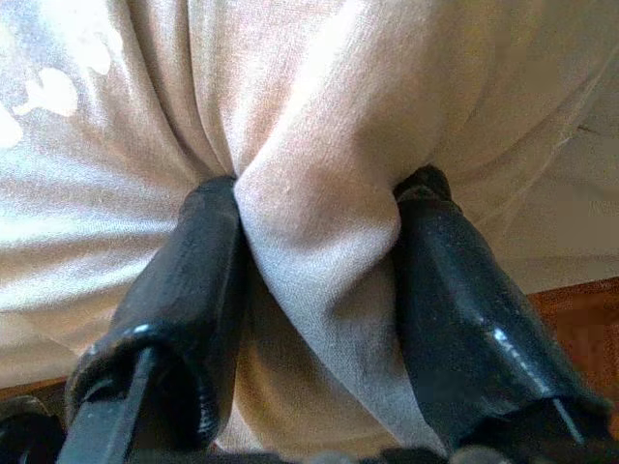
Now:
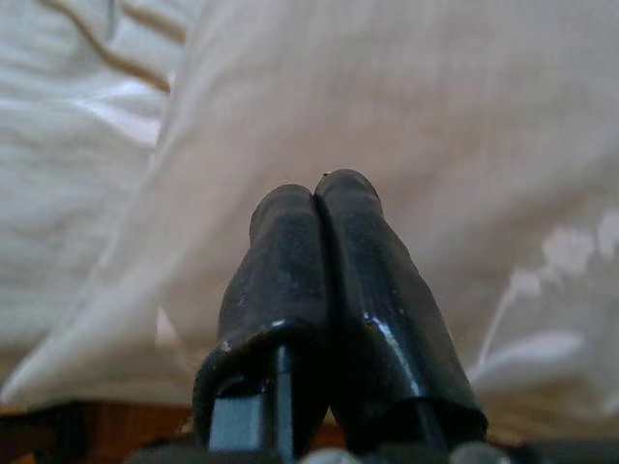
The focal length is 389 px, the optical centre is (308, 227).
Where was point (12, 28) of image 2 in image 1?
out of view
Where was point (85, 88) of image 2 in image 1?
out of view
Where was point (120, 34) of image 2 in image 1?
out of view
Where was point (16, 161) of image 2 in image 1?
out of view
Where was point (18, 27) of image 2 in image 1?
out of view
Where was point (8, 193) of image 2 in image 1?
out of view
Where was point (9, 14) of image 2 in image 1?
out of view
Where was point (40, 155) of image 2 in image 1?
out of view
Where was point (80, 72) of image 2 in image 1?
out of view
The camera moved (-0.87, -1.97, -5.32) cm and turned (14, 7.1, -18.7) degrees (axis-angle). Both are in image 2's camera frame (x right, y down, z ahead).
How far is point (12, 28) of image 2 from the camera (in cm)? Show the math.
Match in image 1: out of view, so can't triangulate
Depth by eye ~ 25.1 cm
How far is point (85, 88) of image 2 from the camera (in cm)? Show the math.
Match in image 1: out of view, so can't triangulate
Depth by eye ~ 24.5 cm
